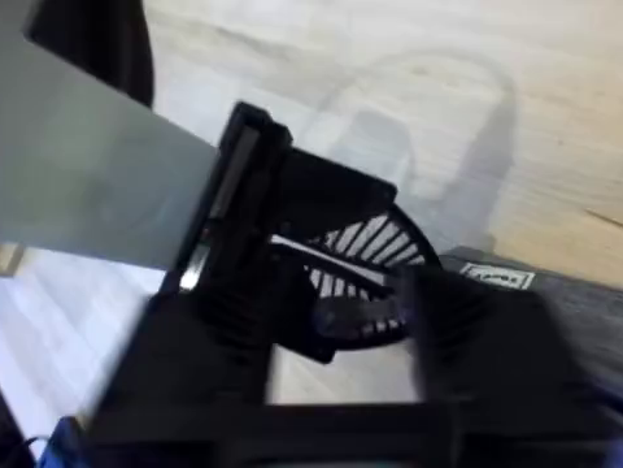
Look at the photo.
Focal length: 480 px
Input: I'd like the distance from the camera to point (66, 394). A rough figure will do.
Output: 53 centimetres.
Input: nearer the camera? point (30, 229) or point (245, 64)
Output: Point (30, 229).
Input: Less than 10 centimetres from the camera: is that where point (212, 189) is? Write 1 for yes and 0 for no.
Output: 0
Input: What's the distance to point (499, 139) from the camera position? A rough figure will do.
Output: 31 centimetres.
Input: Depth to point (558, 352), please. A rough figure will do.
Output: 12 centimetres.
